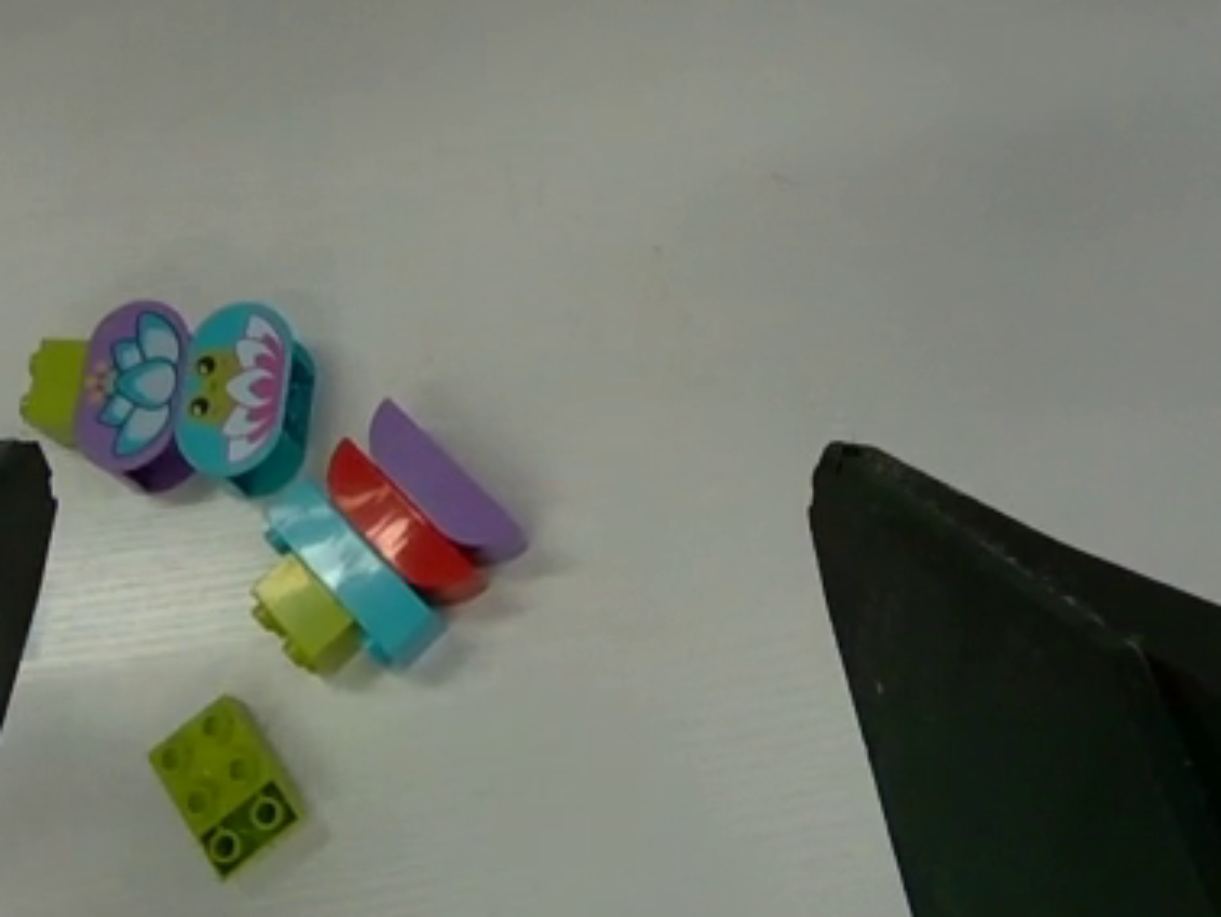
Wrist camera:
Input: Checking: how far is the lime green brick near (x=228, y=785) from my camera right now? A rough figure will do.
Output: 40 cm.
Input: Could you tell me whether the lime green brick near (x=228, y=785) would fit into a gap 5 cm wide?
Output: Yes.
